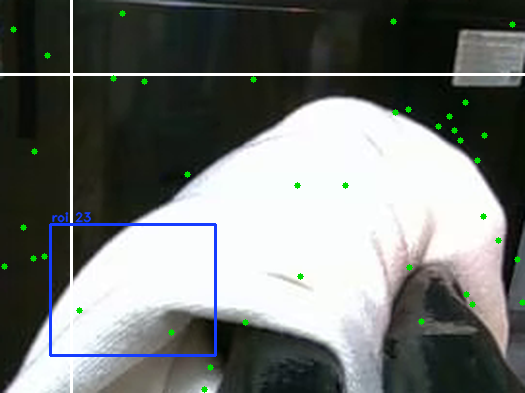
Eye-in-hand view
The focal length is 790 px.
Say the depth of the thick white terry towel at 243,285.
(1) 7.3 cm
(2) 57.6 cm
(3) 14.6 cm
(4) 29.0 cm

(1) 7.3 cm

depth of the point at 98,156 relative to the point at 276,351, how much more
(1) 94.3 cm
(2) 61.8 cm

(2) 61.8 cm

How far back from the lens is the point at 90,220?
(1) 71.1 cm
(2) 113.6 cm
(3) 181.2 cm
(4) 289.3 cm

(1) 71.1 cm

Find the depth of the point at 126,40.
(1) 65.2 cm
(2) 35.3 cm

(1) 65.2 cm

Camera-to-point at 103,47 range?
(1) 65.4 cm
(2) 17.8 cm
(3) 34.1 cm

(1) 65.4 cm

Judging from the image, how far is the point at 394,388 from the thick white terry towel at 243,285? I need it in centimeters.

1.7 cm

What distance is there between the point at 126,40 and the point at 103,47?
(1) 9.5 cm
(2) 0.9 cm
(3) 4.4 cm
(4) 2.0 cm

(4) 2.0 cm

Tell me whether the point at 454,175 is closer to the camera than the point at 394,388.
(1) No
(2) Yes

(1) No

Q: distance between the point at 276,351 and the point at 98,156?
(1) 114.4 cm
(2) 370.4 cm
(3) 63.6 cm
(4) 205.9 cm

(3) 63.6 cm

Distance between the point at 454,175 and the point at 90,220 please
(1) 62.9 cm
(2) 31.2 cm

(1) 62.9 cm

